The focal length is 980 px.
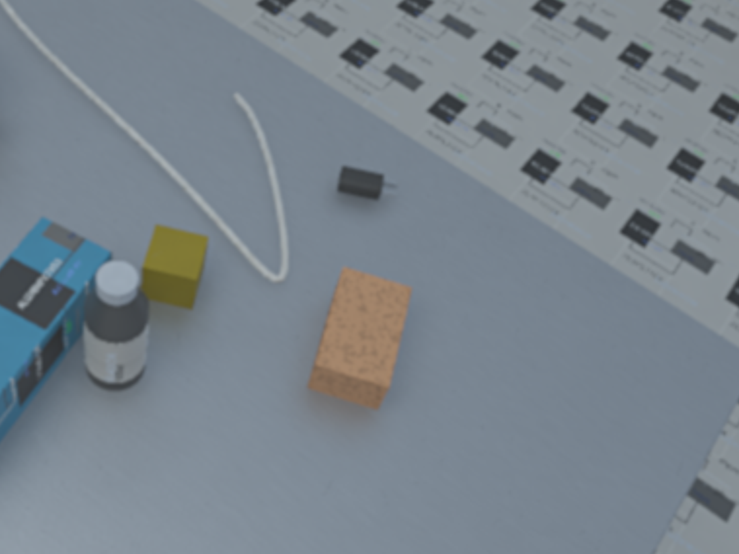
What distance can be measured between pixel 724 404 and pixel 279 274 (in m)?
0.407

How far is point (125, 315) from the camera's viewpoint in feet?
2.310

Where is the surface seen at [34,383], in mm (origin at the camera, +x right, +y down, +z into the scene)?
(-263, 84, 744)

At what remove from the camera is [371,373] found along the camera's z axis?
31.39 inches

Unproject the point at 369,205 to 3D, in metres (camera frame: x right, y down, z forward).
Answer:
(-0.001, -0.068, 0.953)

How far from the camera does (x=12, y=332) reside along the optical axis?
71.6 cm

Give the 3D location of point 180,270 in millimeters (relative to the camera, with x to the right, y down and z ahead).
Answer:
(-157, -6, 805)

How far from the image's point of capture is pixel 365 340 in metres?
0.814

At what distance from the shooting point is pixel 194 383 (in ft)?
2.630

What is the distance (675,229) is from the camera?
7.149ft

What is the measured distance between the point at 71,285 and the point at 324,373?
21.5 cm

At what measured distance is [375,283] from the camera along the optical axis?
2.786 feet

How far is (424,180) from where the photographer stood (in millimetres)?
987

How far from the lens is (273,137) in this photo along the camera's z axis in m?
0.976
